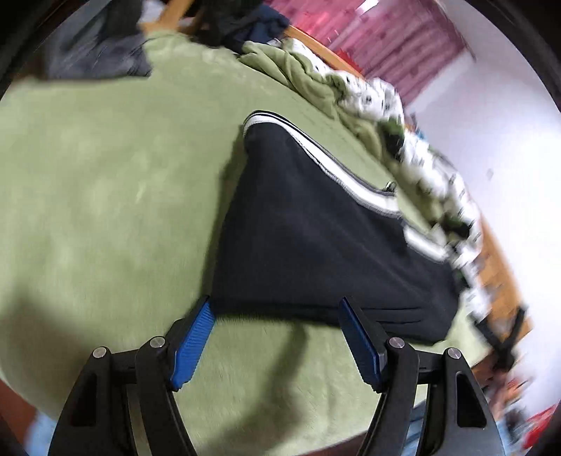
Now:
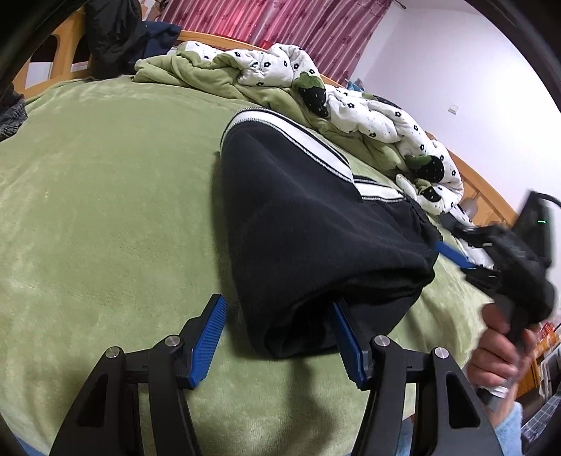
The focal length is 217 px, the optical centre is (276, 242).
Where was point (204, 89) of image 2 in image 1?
[309, 99]
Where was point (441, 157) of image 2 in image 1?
[473, 220]
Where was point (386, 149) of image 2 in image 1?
[433, 205]
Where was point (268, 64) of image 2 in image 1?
[370, 98]
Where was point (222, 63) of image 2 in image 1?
[331, 82]
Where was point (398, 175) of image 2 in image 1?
[436, 225]
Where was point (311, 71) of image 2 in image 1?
[399, 116]
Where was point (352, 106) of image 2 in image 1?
[422, 160]
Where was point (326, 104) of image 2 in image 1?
[401, 151]
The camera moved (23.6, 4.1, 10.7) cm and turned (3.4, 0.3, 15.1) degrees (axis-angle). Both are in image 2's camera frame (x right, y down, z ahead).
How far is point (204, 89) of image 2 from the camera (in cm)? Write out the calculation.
In image 1: (309, 99)
Lens distortion: too large to triangulate
Depth by eye: about 58.5 cm
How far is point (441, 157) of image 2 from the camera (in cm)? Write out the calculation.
In image 1: (473, 220)
Lens distortion: too large to triangulate
Depth by eye: about 64.4 cm
